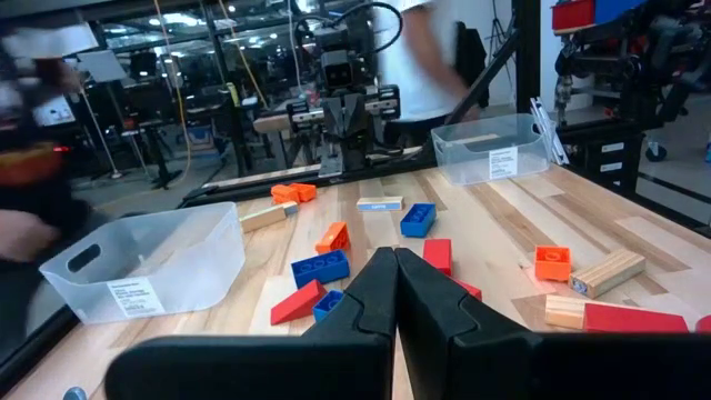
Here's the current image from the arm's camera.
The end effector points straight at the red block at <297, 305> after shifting 3 inches to the left and 6 inches down.
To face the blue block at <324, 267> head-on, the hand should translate 2 inches to the left and 5 inches down.
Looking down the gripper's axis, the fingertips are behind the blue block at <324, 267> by 9 inches.
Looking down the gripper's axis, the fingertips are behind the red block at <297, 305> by 7 inches.
